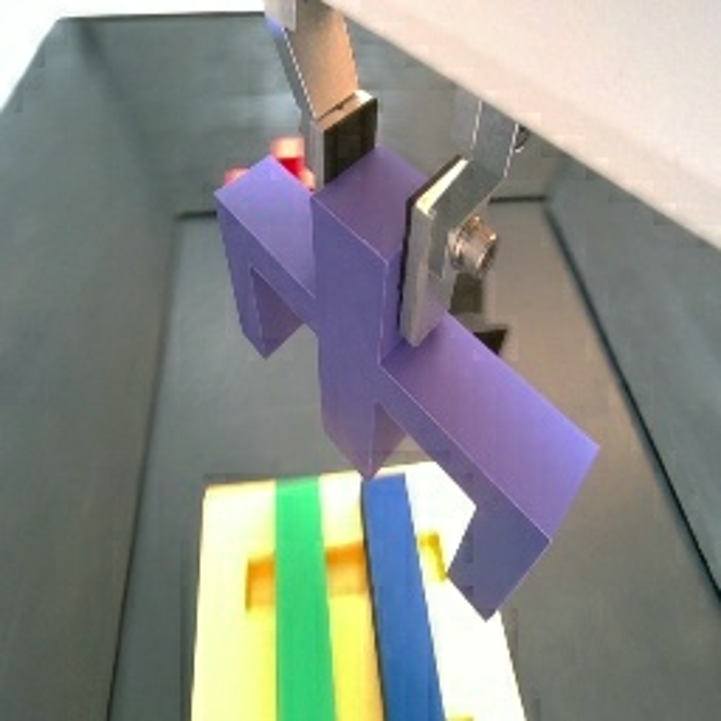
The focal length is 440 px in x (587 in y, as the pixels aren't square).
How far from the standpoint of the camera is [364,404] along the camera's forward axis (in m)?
0.179

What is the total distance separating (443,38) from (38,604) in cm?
39.6

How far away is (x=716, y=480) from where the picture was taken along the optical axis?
16.72 inches

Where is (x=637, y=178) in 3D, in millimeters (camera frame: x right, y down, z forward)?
(42, -20, 64)

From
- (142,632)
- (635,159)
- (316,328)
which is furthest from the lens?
(142,632)

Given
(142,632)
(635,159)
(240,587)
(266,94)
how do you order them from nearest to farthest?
(635,159), (240,587), (142,632), (266,94)

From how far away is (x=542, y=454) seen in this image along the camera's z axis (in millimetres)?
141

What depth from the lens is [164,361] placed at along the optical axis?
1.661 ft

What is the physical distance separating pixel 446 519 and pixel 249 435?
214 millimetres

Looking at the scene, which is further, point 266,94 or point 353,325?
point 266,94

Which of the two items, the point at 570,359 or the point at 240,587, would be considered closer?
the point at 240,587

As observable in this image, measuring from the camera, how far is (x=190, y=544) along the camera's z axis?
0.409 meters

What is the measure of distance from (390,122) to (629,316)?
36.8 cm

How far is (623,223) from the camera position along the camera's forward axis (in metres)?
0.567

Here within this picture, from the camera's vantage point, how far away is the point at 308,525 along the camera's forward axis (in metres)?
0.340

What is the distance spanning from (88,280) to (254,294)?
33.1 centimetres

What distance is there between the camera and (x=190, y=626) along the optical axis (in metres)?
0.376

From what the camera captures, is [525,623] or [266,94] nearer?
[525,623]

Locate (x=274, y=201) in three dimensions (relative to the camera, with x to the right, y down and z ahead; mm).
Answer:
(-34, -54, 196)

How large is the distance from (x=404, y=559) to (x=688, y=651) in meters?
0.270

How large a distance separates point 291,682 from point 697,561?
0.391m

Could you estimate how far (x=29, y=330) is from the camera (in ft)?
1.269

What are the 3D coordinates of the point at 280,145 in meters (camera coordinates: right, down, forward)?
(-0.088, -0.202, 0.541)
